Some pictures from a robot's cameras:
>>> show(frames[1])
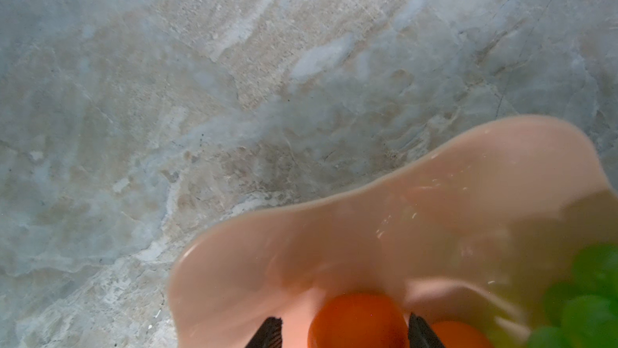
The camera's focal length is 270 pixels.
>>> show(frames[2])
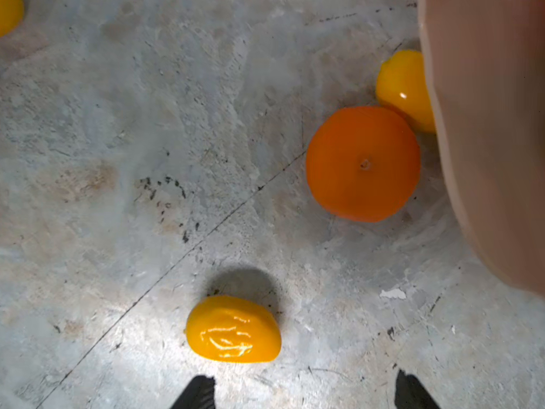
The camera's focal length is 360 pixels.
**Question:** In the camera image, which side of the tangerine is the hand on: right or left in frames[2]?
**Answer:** Left

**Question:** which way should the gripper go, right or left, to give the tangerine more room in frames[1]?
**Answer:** Left

